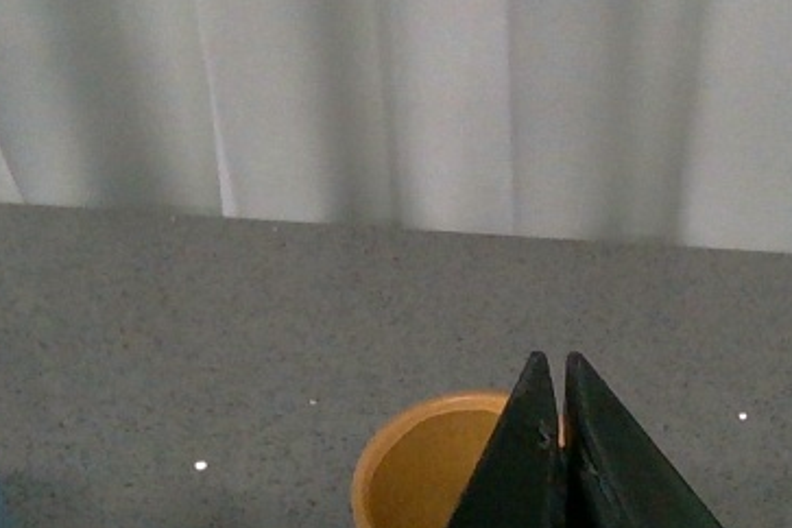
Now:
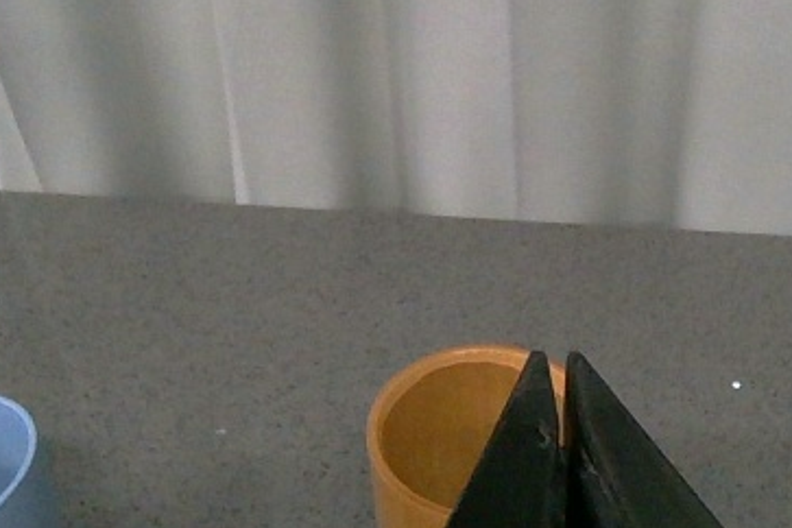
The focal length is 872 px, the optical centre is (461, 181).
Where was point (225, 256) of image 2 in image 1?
[210, 272]
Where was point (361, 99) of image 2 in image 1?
[352, 109]
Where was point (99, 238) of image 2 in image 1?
[79, 253]
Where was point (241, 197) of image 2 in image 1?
[227, 208]
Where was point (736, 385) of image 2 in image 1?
[742, 416]
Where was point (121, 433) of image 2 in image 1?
[96, 465]
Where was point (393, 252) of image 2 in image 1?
[385, 269]
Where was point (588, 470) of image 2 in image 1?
on the gripper
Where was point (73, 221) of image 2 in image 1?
[52, 234]
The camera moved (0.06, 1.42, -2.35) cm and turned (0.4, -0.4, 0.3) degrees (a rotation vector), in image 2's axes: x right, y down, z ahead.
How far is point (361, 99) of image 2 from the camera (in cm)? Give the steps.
Same point in image 1: (352, 109)
Lens distortion: small
With the camera's turn undone = (352, 109) rotated by (-0.4, 0.4, -0.3) degrees = (358, 116)
Disparity in y = 116 - 99 = 17 px
Pixels from centre = 116 - 181 = -65 px
Depth = (focal length * move down - pixels from centre * move ahead) / disparity = (872 * 1.42 - (-65) * (-2.35)) / 17 = (1238.24 - 152.75) / 17 = 1085.49 / 17 = 63.9 cm
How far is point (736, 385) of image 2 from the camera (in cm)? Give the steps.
Same point in image 1: (742, 416)
Lens distortion: small
With the camera's turn undone = (742, 416) rotated by (-0.4, 0.4, -0.3) degrees = (751, 422)
Disparity in y = 422 - 385 = 37 px
Pixels from centre = 422 - 181 = 241 px
Depth = (focal length * move down - pixels from centre * move ahead) / disparity = (872 * 1.42 - 241 * (-2.35)) / 37 = (1238.24 - (-566.35)) / 37 = 1804.59 / 37 = 48.8 cm
